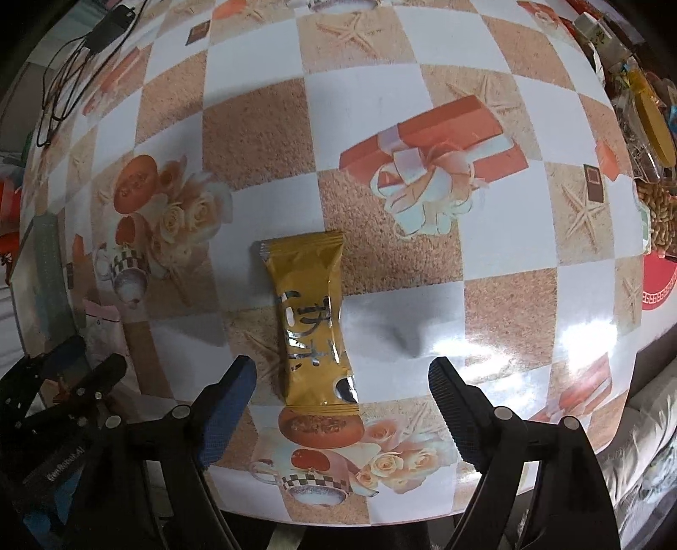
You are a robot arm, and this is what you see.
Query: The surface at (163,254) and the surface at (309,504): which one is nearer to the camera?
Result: That would be the surface at (163,254).
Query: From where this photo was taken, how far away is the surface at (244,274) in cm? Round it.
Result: The depth is 15 cm.
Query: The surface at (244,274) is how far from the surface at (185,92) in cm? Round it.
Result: Roughly 15 cm in a straight line.
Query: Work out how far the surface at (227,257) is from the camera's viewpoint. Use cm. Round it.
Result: It's about 15 cm away.
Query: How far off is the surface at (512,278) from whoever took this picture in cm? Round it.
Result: Depth: 13 cm.
